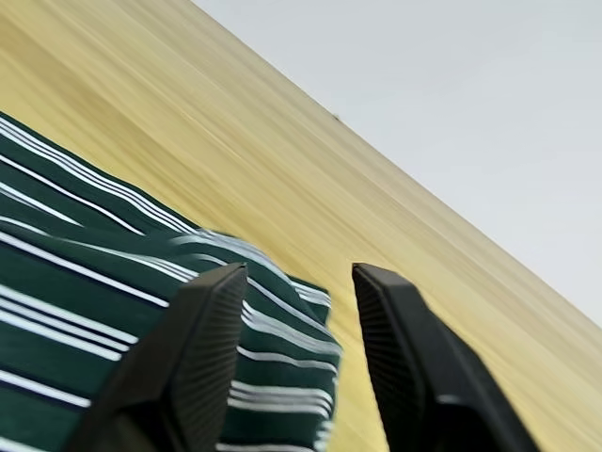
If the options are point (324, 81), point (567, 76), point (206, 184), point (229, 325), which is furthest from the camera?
point (324, 81)

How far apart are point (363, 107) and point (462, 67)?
167mm

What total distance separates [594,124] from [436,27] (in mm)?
284

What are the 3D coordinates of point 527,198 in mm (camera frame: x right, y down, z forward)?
(393, -78, 497)

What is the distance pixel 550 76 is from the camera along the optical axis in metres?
0.426

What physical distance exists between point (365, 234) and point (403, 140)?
0.308 metres

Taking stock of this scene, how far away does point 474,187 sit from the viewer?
524 mm

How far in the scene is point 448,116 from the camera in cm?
50.1

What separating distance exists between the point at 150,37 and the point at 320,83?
11.85 inches

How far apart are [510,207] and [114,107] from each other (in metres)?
0.597

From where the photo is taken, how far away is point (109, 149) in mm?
195

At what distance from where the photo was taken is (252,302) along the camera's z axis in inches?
6.64

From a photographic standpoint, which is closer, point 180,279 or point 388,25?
point 180,279

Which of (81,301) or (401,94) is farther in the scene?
(401,94)

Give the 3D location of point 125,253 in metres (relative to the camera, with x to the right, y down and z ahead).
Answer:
(-0.089, 0.006, 0.145)

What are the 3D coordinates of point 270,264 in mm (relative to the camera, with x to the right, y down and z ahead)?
(-21, 15, 200)

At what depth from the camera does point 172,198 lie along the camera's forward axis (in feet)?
0.638

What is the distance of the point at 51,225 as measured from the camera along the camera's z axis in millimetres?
135

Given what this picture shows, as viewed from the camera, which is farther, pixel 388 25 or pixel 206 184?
pixel 388 25

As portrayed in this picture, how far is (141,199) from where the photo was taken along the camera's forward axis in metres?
0.178

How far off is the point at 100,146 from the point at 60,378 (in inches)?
6.01

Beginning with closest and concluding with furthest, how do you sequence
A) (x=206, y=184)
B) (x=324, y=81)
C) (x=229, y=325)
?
(x=229, y=325), (x=206, y=184), (x=324, y=81)

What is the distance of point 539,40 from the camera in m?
0.417
